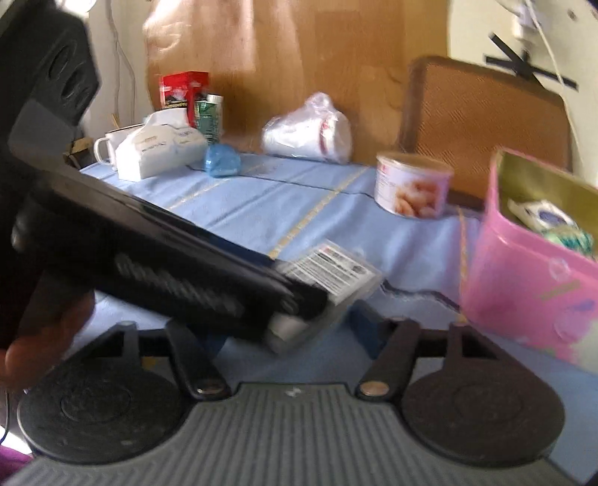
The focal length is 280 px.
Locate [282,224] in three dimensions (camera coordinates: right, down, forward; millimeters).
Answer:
(-9, -17, 259)

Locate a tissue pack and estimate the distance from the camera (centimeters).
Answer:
[157,150], 40.3 centimeters

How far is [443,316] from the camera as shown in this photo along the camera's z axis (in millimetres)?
152

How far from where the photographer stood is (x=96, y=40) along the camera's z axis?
0.536m

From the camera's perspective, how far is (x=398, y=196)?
27.2 centimetres

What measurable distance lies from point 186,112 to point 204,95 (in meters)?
0.072

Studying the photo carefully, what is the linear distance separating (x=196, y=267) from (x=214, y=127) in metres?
0.553

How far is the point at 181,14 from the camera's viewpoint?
52.0cm

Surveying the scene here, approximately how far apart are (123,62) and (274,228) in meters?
0.886

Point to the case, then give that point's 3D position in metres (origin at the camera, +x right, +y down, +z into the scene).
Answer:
(333, 273), at (0.026, 0.019, 0.176)

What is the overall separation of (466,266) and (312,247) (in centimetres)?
12.7

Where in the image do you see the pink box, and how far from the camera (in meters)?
(531, 269), 0.110 meters

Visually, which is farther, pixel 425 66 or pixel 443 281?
pixel 425 66

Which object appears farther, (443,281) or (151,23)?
(151,23)

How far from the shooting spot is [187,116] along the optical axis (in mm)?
520

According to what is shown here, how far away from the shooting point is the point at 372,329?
0.099m

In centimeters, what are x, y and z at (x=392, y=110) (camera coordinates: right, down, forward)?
(19.7, -26.2, 48.4)

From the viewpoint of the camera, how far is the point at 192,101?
0.518m

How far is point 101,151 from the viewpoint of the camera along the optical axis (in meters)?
0.469

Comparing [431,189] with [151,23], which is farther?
[151,23]

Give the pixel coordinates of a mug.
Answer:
[112, 146]
